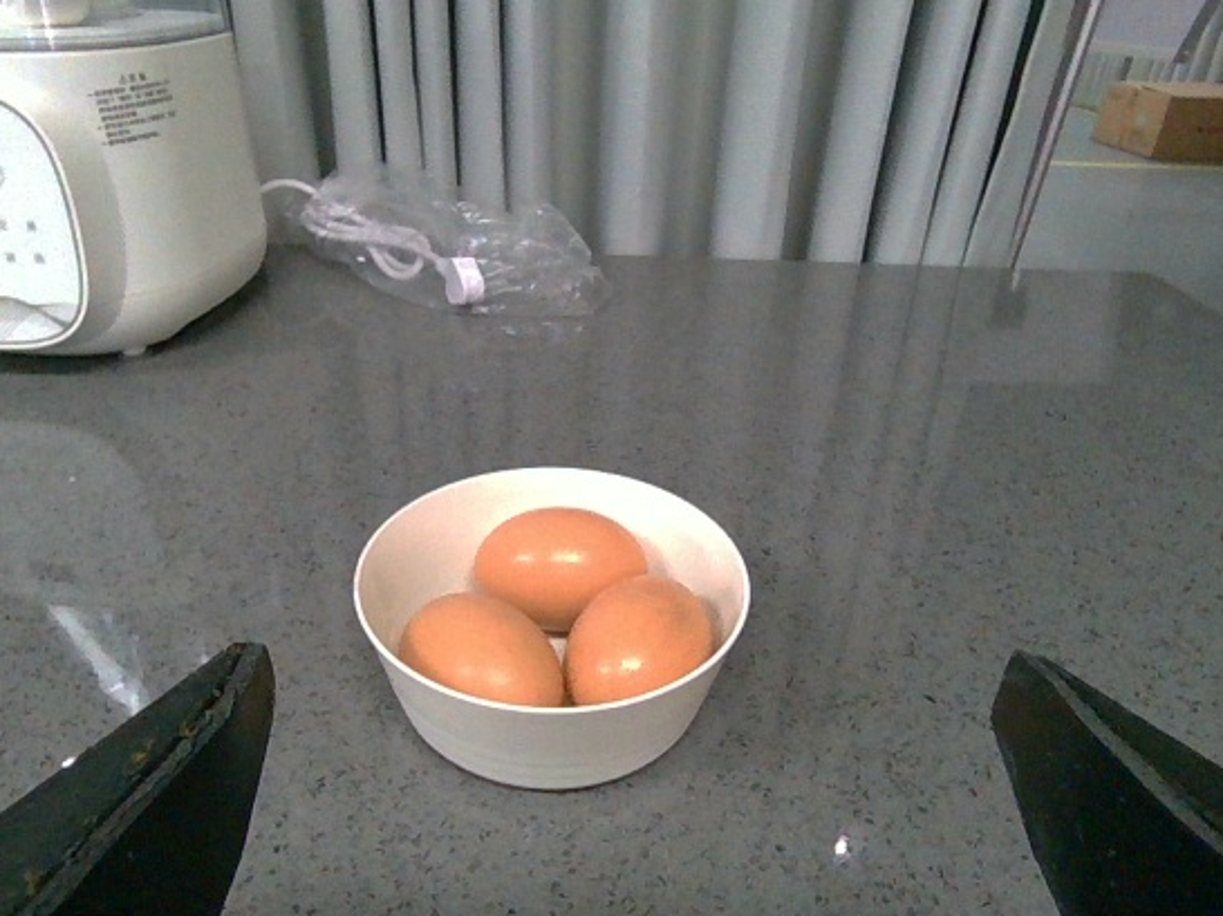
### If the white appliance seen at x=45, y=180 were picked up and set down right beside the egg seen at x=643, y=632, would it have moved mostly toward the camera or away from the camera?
toward the camera

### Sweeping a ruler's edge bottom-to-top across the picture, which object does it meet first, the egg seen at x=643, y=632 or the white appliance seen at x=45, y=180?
the egg

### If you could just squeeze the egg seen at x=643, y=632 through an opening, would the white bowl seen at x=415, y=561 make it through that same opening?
no

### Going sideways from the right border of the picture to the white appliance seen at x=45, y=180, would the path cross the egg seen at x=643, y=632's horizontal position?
yes

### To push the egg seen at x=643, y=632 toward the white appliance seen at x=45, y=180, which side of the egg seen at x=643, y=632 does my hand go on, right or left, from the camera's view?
right

